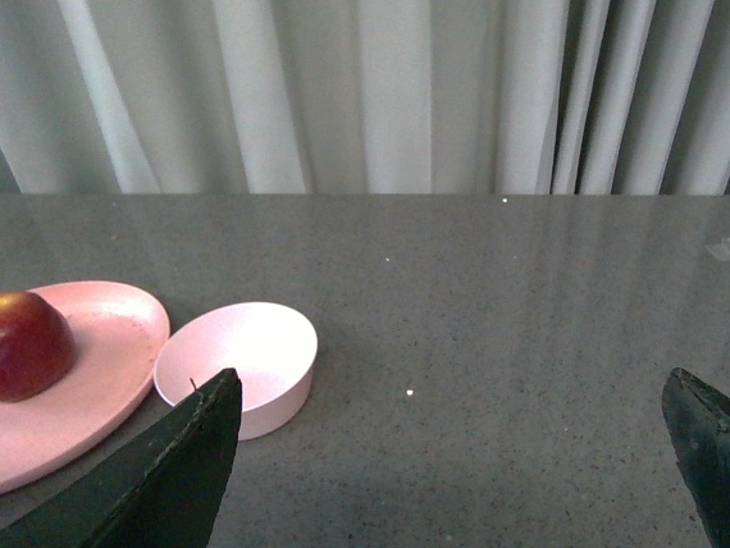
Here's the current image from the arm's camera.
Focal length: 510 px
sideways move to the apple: left: 294 mm
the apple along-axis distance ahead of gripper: 228 mm
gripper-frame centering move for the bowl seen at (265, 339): left: 133 mm, down: 202 mm
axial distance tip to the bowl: 272 mm
